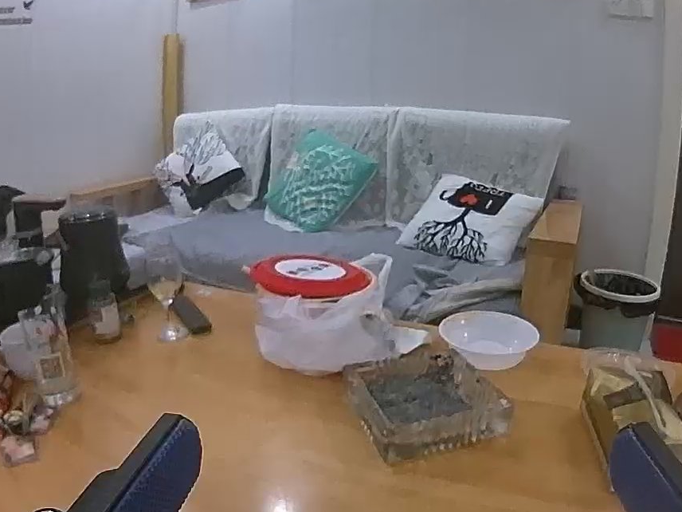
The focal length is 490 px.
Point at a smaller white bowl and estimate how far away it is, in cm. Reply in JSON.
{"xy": [507, 348], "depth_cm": 70.6}
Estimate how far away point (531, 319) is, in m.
1.228
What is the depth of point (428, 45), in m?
1.805
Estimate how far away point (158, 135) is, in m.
2.268
